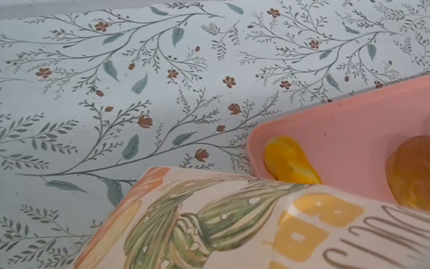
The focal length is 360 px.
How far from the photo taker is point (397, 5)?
0.596 m

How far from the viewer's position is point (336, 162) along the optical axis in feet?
1.388

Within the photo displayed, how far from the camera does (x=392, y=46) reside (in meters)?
0.543

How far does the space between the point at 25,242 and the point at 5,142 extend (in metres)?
0.106

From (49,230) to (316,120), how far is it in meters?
0.313

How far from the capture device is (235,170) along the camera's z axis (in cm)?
41.2

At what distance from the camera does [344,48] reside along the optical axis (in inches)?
20.83

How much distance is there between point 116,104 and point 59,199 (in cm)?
11.8

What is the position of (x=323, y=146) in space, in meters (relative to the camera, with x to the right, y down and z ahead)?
(0.132, 0.014, 0.432)

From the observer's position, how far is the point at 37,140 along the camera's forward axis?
41.4cm

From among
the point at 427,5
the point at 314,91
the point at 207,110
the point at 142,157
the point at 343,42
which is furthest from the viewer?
the point at 427,5

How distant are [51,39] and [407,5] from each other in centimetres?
53.5

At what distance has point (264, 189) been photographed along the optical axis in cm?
14.9

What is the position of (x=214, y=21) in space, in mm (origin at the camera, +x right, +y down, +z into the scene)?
(2, -143, 529)

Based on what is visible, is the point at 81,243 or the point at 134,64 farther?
the point at 134,64

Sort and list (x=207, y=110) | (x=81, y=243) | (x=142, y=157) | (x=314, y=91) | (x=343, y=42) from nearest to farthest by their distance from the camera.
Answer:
1. (x=81, y=243)
2. (x=142, y=157)
3. (x=207, y=110)
4. (x=314, y=91)
5. (x=343, y=42)

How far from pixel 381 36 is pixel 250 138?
0.293 meters

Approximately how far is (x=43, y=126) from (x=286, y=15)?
354mm

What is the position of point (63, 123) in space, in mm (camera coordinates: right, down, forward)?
(-160, -8, 427)

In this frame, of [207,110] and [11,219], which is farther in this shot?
[207,110]

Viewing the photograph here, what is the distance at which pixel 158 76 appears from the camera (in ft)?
1.547

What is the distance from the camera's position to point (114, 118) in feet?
1.427

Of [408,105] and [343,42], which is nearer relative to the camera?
[408,105]
